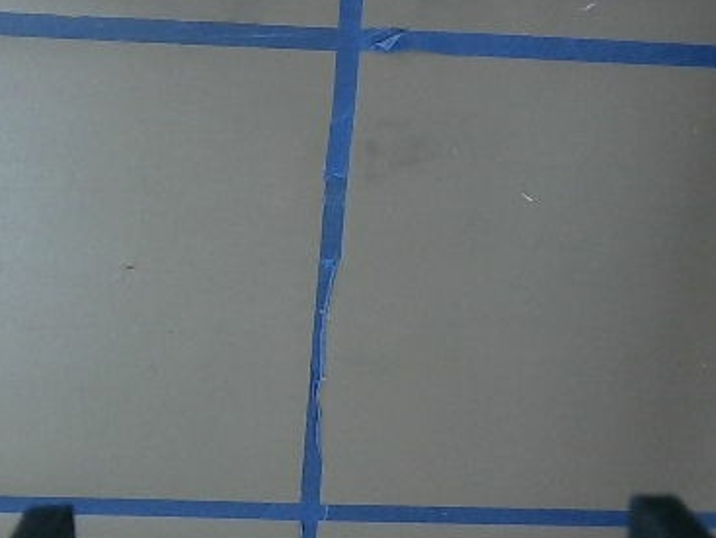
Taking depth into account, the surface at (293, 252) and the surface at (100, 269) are 8.9 cm apart.
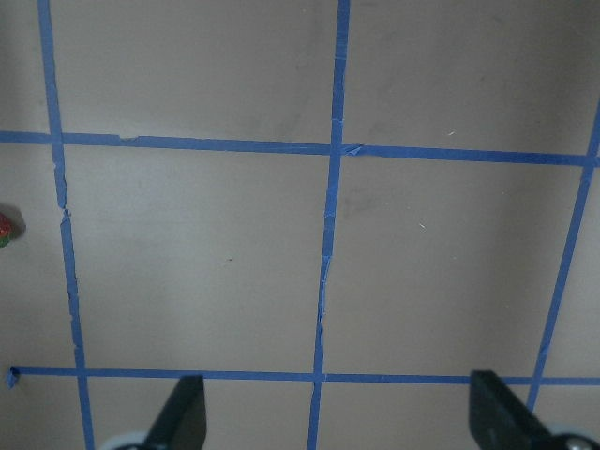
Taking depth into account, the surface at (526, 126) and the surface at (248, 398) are 38.1 cm apart.
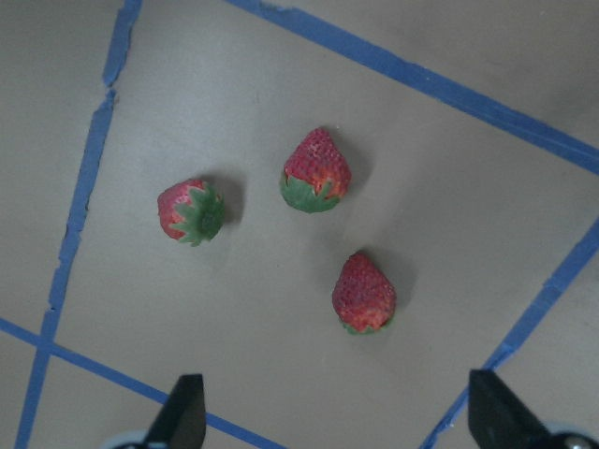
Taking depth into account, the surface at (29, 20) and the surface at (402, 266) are 22.0 cm apart.
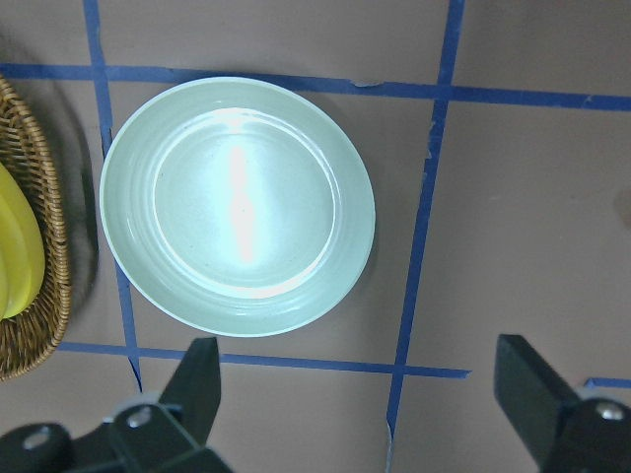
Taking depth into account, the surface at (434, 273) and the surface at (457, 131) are 11.3 cm apart.
